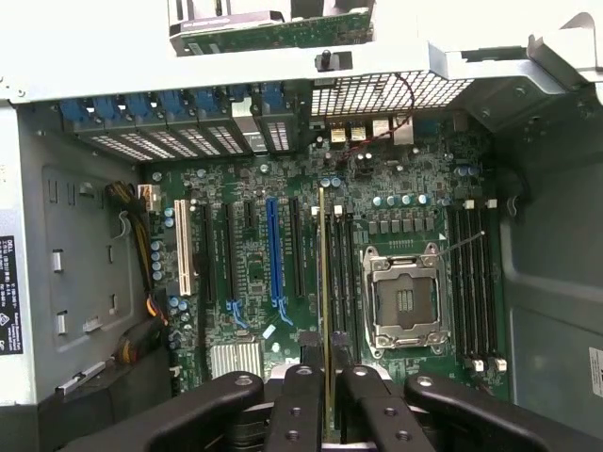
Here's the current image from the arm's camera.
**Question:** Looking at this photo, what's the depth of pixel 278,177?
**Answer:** 34.6 cm

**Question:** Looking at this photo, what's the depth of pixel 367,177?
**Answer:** 34.4 cm

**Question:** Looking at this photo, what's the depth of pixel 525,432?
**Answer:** 7.8 cm

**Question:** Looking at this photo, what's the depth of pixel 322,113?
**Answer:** 30.3 cm

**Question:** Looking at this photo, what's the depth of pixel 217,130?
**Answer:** 26.0 cm

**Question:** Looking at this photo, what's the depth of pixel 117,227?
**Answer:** 30.0 cm

